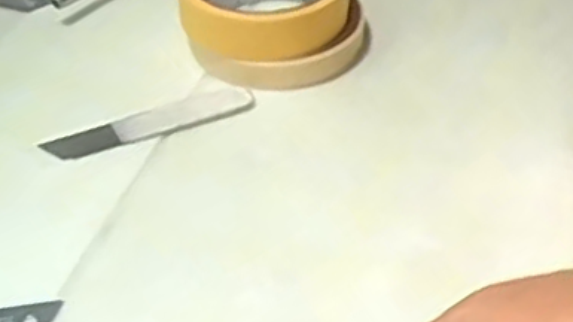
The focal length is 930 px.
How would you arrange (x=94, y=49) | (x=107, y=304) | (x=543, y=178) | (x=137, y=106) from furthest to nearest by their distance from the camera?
(x=94, y=49), (x=137, y=106), (x=543, y=178), (x=107, y=304)

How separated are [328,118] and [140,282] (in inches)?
5.20

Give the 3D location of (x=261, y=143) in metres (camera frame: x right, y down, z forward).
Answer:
(-0.012, -0.008, 0.439)

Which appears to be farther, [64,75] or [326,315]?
[64,75]

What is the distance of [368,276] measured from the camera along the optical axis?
38.9 centimetres

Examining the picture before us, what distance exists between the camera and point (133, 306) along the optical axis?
37.3cm

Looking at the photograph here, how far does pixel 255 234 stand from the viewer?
40.1 centimetres

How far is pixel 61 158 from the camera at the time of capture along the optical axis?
1.423ft

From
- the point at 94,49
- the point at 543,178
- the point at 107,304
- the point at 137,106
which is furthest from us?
the point at 94,49

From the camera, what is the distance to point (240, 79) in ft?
1.557

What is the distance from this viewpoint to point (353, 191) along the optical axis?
0.420 meters

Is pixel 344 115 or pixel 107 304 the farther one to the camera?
pixel 344 115

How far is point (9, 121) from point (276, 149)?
136mm

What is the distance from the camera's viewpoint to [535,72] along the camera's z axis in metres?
0.482

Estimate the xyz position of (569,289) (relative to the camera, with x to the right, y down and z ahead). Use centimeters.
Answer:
(5.9, 2.7, 19.5)

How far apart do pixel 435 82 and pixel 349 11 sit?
0.057 metres

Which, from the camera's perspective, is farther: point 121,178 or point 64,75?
point 64,75

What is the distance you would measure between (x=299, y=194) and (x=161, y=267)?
0.237ft

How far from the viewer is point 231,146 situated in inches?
17.25

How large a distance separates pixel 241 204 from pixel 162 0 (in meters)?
0.179

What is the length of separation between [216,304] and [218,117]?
109 millimetres

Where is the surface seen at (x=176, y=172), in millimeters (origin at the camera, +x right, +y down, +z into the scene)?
(-50, 5, 424)

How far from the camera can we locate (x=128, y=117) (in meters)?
0.453
